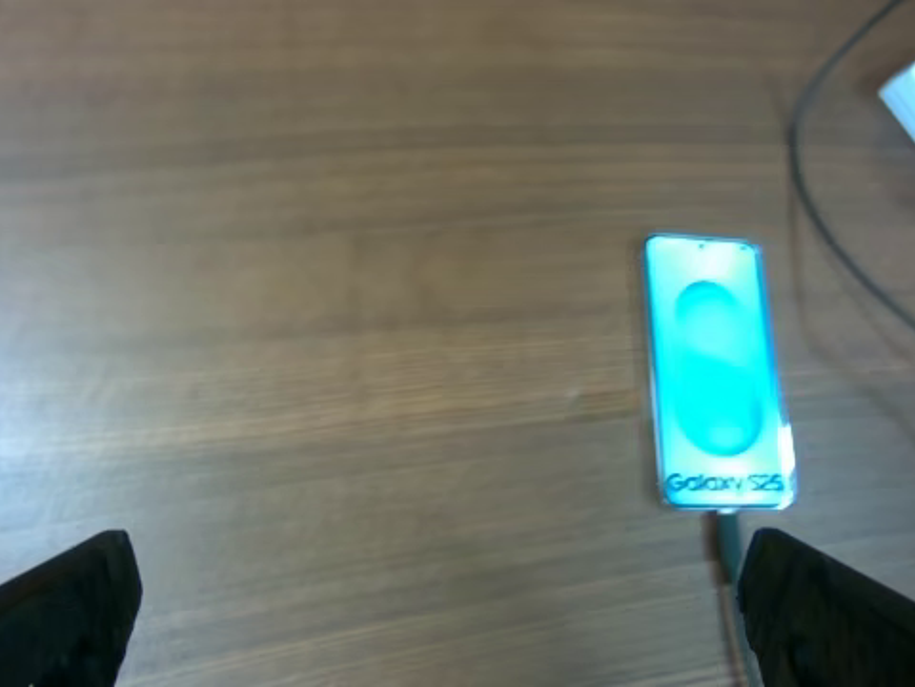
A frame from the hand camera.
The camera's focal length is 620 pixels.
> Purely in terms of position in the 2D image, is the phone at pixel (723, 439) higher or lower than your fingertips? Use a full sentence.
The phone at pixel (723, 439) is higher in the 2D image.
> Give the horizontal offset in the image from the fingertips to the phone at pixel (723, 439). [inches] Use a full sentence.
To line the gripper up with the phone at pixel (723, 439), it needs to move 5.7in right.
